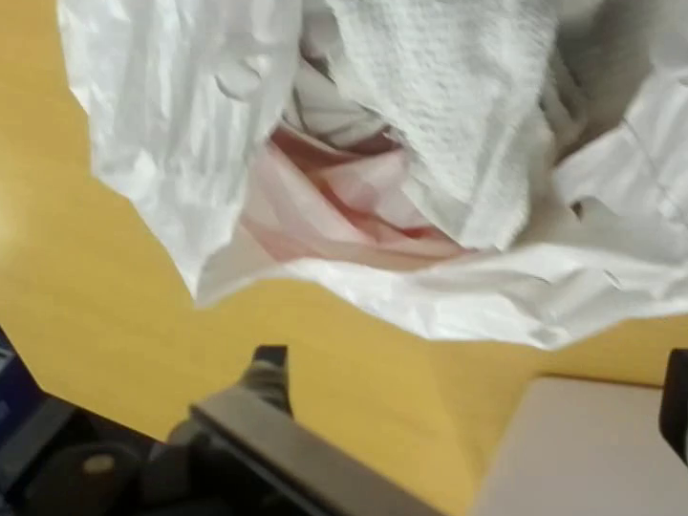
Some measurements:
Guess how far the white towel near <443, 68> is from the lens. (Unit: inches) about 10.8 in
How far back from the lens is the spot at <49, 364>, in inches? about 40.0 in
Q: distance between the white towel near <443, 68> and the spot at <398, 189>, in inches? about 5.5 in
